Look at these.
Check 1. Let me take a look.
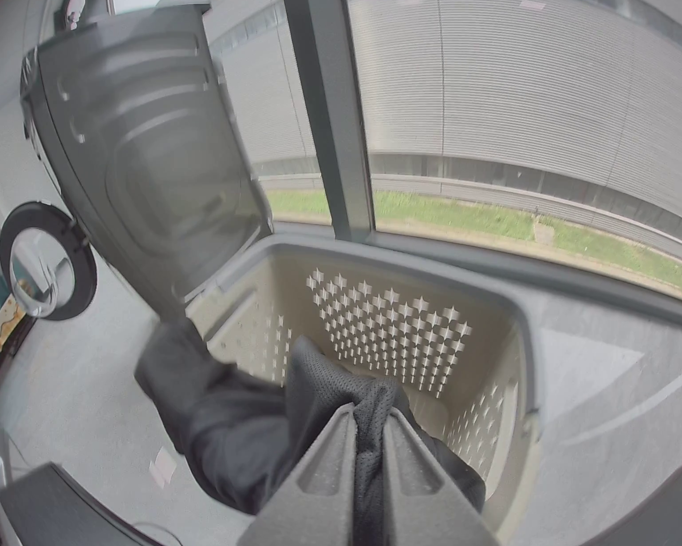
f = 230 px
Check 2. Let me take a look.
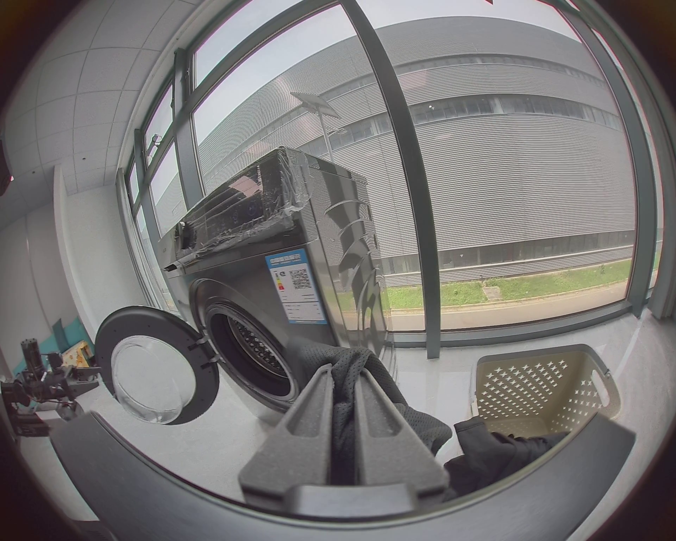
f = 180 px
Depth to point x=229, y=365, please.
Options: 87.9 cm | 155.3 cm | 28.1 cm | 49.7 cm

49.7 cm

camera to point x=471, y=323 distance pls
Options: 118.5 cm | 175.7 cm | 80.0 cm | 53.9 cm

80.0 cm

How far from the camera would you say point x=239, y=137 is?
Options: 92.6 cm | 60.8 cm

92.6 cm

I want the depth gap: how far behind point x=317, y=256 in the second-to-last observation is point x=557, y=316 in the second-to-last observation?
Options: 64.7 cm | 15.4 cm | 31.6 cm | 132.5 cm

15.4 cm

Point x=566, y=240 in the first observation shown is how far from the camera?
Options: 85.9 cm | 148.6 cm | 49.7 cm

49.7 cm

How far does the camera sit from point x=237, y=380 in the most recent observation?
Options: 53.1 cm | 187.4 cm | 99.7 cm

53.1 cm

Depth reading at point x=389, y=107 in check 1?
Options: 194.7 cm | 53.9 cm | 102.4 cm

53.9 cm

